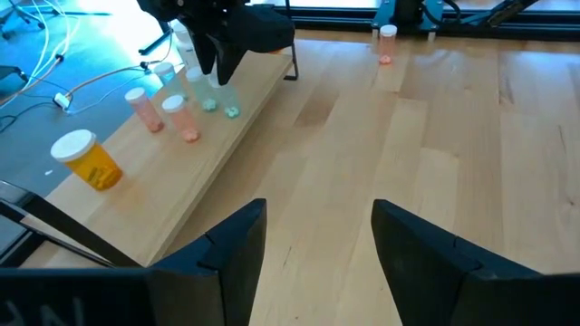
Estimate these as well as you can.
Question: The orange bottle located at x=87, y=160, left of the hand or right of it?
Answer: left

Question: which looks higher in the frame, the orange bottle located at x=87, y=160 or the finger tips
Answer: the orange bottle located at x=87, y=160

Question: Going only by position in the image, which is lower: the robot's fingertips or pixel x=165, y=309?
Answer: pixel x=165, y=309

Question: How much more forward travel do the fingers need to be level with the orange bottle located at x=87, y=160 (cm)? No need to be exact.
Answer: 22 centimetres

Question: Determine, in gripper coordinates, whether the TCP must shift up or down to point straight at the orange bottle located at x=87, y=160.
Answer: down

